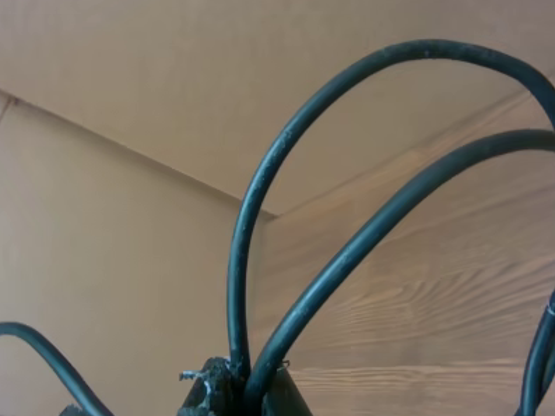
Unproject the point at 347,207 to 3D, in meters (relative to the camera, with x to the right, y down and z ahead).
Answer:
(0.140, -0.001, 0.922)

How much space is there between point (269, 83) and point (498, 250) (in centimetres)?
41.7

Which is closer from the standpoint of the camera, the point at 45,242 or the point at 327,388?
the point at 327,388

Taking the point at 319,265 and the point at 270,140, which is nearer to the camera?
the point at 270,140

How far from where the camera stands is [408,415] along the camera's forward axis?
2.071 feet

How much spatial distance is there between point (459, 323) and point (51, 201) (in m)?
0.78

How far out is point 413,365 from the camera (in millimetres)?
655

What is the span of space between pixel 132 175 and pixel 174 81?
332 mm

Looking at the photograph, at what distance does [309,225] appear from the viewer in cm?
101.6

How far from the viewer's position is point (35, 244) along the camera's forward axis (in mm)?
867

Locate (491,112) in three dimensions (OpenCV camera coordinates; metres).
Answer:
(0.322, -0.144, 0.698)

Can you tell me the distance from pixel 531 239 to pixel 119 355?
755 mm

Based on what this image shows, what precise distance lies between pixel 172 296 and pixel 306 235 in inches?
12.92

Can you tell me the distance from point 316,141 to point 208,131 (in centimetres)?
20.7

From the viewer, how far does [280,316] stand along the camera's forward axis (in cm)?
98.6

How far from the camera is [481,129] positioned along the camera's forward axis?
70.5 centimetres

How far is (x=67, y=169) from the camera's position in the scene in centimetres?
94.2

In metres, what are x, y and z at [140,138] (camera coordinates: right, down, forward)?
(-0.283, -0.143, 0.926)

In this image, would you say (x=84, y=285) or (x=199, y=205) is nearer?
(x=84, y=285)

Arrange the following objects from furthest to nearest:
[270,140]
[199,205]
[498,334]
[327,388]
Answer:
[199,205], [270,140], [327,388], [498,334]

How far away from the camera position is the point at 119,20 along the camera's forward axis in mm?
658

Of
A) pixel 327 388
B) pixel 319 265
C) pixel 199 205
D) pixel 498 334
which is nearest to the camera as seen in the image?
pixel 498 334

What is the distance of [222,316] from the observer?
105.7cm
